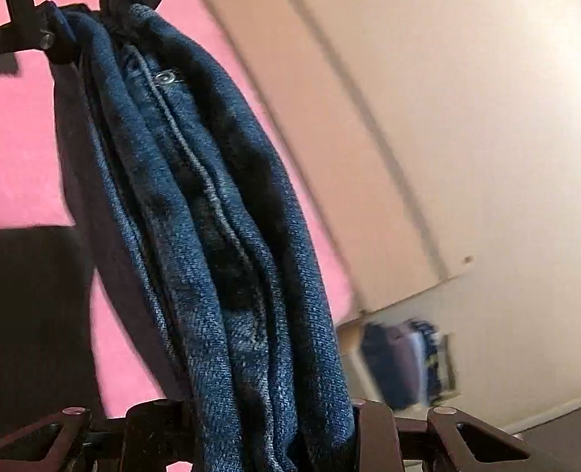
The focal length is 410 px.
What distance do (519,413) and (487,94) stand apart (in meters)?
1.29

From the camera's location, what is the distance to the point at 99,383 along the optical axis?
1.218 ft

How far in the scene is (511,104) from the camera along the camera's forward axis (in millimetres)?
1323

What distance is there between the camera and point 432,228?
1.44m

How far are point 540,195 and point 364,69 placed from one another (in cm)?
80.1

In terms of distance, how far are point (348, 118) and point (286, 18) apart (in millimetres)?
494

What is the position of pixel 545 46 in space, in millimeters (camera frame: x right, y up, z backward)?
(1002, 765, -1254)

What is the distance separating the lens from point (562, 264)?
4.393 feet

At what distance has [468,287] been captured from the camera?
144.7cm

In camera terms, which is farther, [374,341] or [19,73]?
[374,341]

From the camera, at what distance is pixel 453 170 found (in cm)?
140.4

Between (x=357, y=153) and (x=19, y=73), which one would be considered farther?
(x=357, y=153)

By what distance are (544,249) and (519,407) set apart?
67.4 centimetres

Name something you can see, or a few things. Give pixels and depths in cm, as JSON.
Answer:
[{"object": "walls", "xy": [511, 96], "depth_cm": 132.0}]

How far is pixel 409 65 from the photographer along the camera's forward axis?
139.8 centimetres

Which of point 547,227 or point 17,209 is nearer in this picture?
point 17,209

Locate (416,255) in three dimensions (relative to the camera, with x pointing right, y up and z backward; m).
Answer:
(0.463, -0.065, -1.457)

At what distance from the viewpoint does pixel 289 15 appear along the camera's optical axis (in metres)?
1.49
